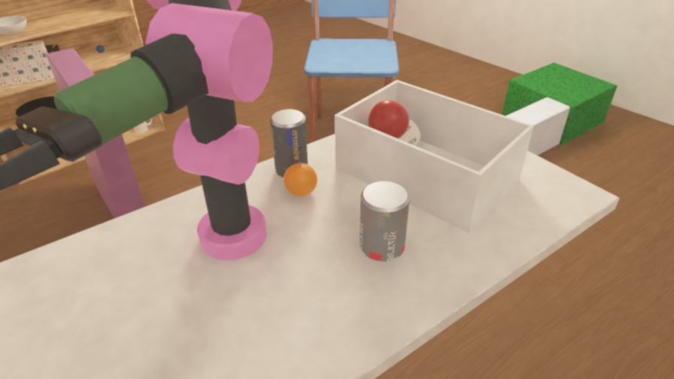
Between the can at x=384, y=220 and the spot at pixel x=200, y=50, the one lying at greater depth is the can at x=384, y=220.
For the spot at pixel x=614, y=147 versus the spot at pixel x=390, y=172, the deeper object is the spot at pixel x=614, y=147.
Seen from the camera, the spot at pixel x=154, y=56 lies at a depth of 43.2 cm.
Straight-line distance, the spot at pixel x=133, y=36 to the can at x=384, y=220: 223.2 cm.
